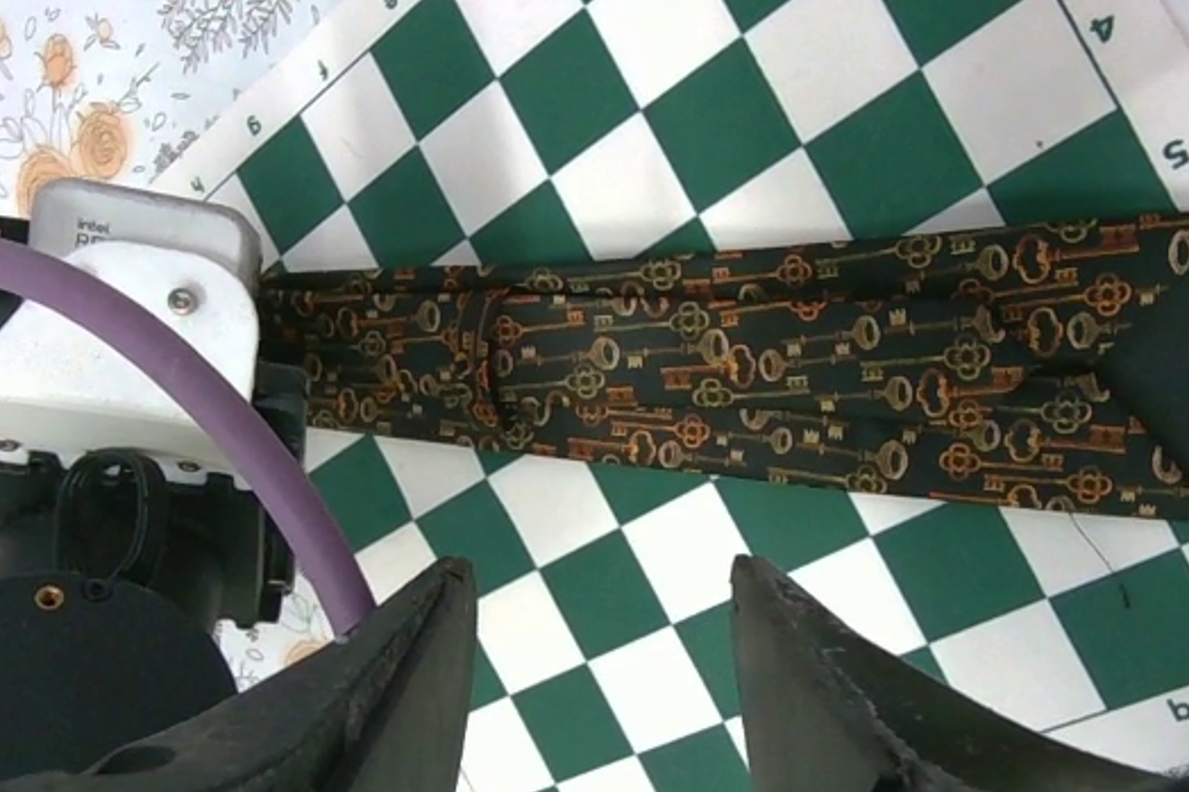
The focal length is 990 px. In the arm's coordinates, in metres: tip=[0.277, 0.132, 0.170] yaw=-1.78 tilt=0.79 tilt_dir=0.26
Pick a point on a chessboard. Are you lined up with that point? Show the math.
Chessboard: at (620, 80)
Where the gripper would land if it went straight down: (827, 431)
Gap right in the picture ≈ -0.069 m
Gap up in the picture ≈ 0.105 m
Picture right, in the arm's axes = (cos(yaw), sin(yaw)) = (cos(-1.78), sin(-1.78)) = (-0.208, -0.978)
Picture up, in the arm's axes = (-sin(yaw), cos(yaw)) = (0.978, -0.208)
Move = gap right · picture right + gap up · picture up = -0.069 · (-0.208, -0.978) + 0.105 · (0.978, -0.208) = (0.117, 0.046) m
New position = tip + move = (0.277, 0.132) + (0.117, 0.046) = (0.394, 0.178) m
Distance to move = √(0.117² + 0.046²) = 0.126 m
Lined up (within 0.02 m)? 0.126 ≥ 0.02, so no
